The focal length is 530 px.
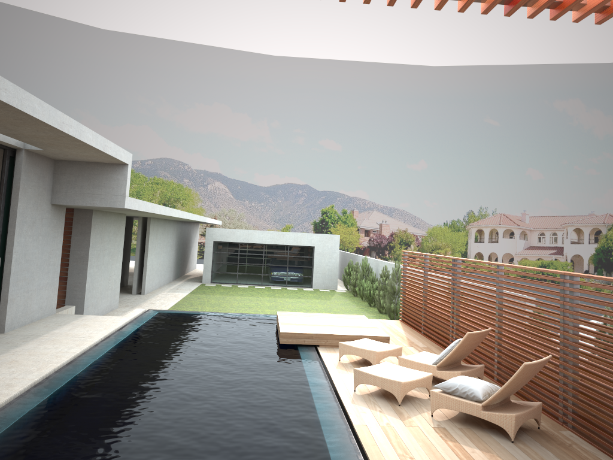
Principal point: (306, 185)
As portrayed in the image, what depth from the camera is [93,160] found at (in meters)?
10.7

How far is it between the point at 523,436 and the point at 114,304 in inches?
528

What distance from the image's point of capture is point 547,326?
6460mm

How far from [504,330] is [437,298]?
2984 mm

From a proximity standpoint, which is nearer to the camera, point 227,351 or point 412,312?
point 227,351

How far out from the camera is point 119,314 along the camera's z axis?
50.7 ft

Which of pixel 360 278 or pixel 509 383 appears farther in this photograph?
pixel 360 278

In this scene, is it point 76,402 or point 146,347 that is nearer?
point 76,402

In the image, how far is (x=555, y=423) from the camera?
610 cm

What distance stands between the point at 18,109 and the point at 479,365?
6.96 meters

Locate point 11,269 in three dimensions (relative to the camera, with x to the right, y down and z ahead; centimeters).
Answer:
(-523, 149, 938)

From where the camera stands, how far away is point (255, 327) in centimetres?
1115

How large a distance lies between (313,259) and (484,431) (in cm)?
2137

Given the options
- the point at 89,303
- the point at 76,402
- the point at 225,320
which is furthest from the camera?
the point at 89,303

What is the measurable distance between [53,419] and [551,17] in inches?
224

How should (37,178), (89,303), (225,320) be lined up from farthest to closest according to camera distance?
(89,303)
(225,320)
(37,178)

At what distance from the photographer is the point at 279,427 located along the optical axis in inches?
217

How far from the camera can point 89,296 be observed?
45.1 ft

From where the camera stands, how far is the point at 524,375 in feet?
18.3

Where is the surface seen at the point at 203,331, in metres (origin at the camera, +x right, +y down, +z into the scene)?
(-2.04, 2.88, 10.45)

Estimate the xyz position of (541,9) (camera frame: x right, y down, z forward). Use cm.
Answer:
(106, -79, 239)

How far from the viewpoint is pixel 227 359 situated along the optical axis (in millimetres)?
8296

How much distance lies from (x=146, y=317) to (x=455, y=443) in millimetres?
8094
